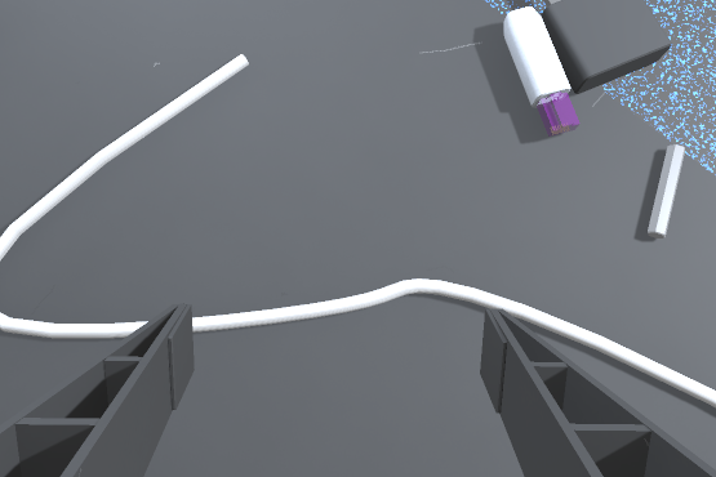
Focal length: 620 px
The Euclidean distance from the gripper fingertips to the driver bit located at (666, 191) is 168 mm.
The Euclidean distance from the gripper fingertips to the plug located at (601, 29) is 185 mm.
The Euclidean distance from the gripper fingertips to the plug located at (539, 70) is 159 mm.
